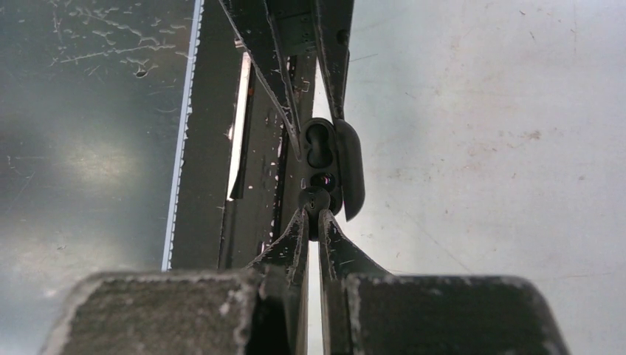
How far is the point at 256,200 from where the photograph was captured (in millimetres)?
380

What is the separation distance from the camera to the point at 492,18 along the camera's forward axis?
387 mm

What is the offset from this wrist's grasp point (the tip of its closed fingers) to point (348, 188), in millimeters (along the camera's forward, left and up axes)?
(44, -20, 12)

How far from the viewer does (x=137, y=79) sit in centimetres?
39.9

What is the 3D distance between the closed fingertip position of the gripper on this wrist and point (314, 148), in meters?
0.067

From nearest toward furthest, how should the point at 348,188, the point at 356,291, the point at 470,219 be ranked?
the point at 356,291 → the point at 348,188 → the point at 470,219

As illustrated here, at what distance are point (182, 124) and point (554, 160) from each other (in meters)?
0.448

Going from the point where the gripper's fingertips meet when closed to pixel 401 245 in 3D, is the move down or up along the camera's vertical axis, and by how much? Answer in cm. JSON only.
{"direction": "down", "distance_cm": 6.0}

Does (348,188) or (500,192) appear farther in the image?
(500,192)

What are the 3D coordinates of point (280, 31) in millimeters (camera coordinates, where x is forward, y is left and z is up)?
(201, 22, 93)

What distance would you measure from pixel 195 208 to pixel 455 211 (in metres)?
0.308

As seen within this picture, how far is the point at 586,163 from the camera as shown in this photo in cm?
36.7

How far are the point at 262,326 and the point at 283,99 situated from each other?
17.2 centimetres

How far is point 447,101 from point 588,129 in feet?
0.548

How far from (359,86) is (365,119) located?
41mm

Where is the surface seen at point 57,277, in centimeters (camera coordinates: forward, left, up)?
(38.2, 31.4, -12.1)

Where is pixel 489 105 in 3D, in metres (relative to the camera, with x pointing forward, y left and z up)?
(0.379, -0.209, 0.087)

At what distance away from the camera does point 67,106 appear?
0.400 metres

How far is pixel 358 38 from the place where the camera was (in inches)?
15.50

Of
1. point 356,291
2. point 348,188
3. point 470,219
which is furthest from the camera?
point 470,219

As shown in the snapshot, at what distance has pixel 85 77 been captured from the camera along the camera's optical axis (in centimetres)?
40.2

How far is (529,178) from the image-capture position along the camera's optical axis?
0.369 m

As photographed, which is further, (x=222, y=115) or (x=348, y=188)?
(x=222, y=115)

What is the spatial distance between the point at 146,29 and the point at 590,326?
2.085 feet

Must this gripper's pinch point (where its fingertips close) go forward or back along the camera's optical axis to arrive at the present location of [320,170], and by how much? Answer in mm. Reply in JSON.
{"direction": "forward", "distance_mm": 56}

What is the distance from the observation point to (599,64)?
14.82 inches
